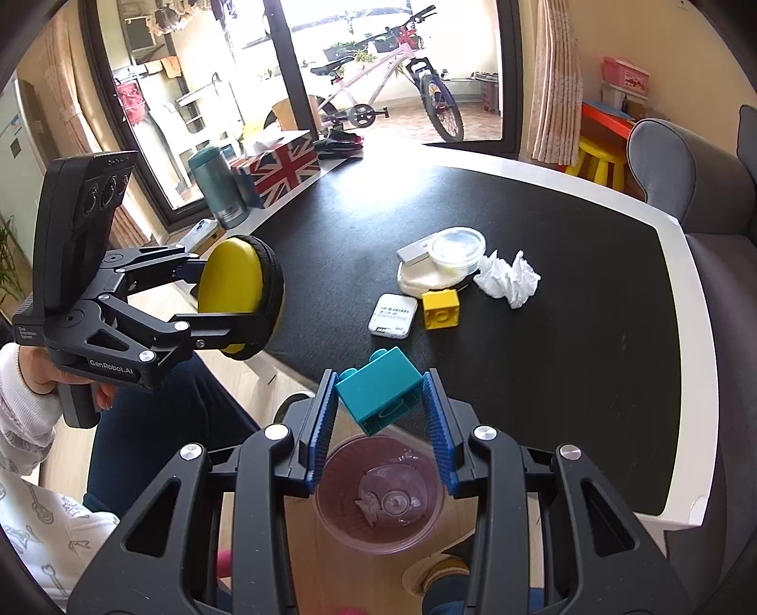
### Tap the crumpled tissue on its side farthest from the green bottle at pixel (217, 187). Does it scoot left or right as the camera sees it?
left

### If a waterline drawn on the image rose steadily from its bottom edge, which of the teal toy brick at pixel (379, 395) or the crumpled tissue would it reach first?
the teal toy brick

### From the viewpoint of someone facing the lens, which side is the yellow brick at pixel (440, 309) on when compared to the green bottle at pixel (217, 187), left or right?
left

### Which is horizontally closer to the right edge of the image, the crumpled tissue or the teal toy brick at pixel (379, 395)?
the crumpled tissue

